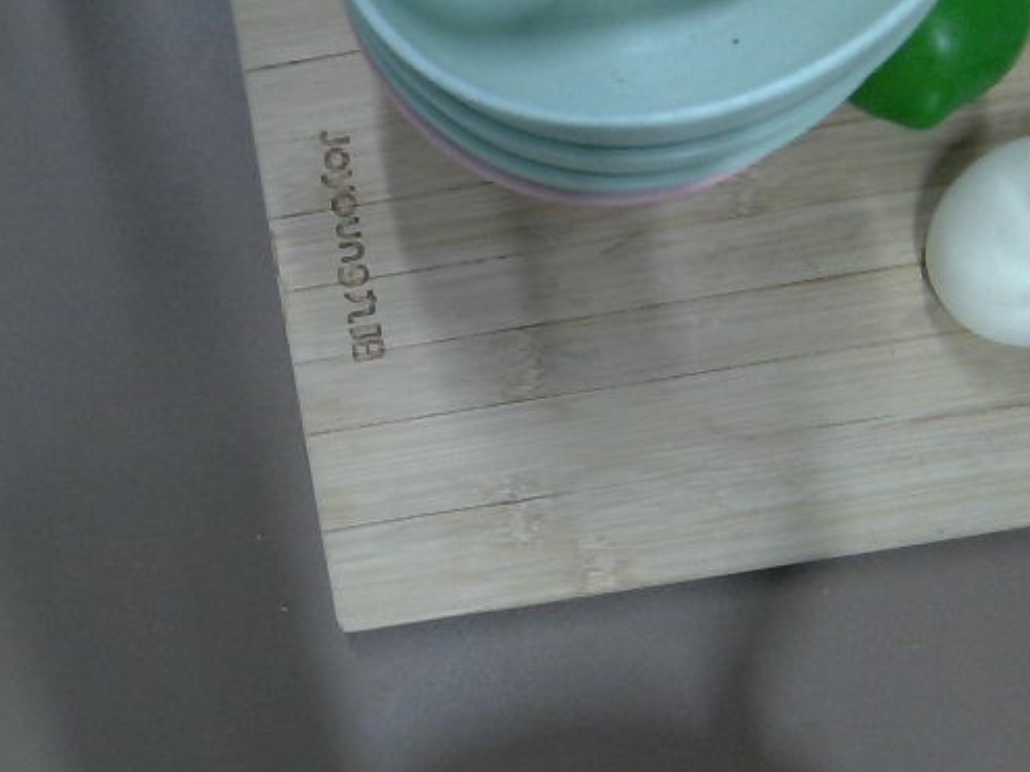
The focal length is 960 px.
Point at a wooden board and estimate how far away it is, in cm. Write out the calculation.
Position in the image: (720, 380)
Edge pixels: (282, 282), (942, 185)
Size in the image = √((942 − 282)² + (282 − 185)²) = 667 px
Physical size ≈ 20.3 cm
Distance from the camera = focal length × physical size ÷ size in the image = 960 × 20.3 ÷ 667 = 29.2 cm
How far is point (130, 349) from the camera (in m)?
0.317
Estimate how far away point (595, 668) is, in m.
0.321
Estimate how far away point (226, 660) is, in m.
0.324
